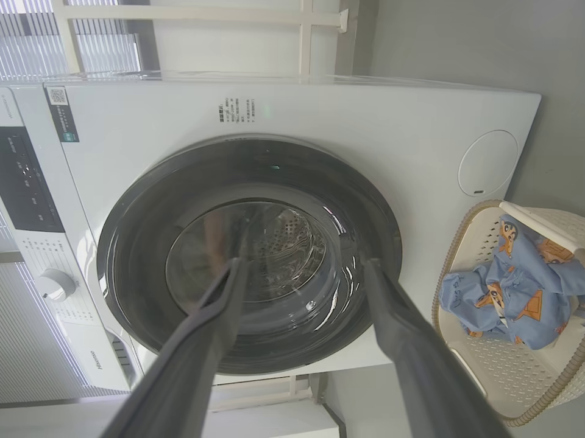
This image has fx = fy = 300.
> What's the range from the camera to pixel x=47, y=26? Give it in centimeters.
About 111.9 centimeters.
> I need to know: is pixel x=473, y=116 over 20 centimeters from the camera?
Yes.
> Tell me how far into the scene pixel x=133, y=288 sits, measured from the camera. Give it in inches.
I'd say 18.2 inches.
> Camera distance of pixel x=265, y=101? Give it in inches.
It's about 16.1 inches away.
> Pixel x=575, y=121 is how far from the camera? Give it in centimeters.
Maybe 43.3 centimeters.
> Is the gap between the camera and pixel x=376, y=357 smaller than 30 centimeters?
No.
